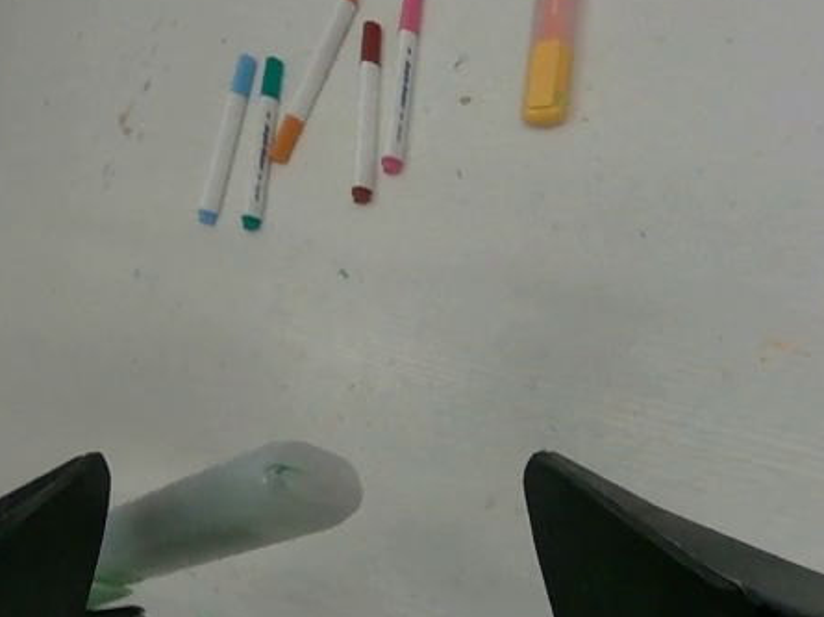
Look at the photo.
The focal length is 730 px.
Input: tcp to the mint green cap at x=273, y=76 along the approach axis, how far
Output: Approximately 37.0 centimetres
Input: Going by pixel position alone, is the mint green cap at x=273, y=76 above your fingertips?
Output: Yep
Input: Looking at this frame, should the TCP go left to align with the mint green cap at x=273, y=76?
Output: Yep
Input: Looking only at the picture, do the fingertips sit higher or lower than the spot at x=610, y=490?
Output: Higher
